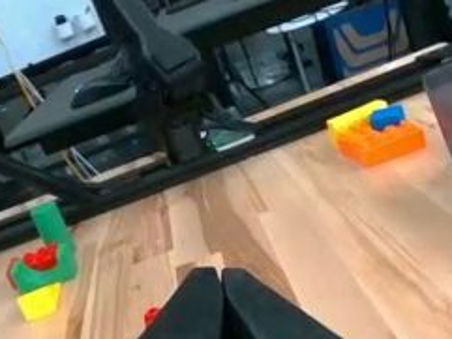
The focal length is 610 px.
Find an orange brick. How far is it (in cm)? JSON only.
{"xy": [370, 147], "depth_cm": 60.9}
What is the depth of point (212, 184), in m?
0.74
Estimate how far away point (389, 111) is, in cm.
64.0
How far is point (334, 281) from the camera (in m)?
0.45
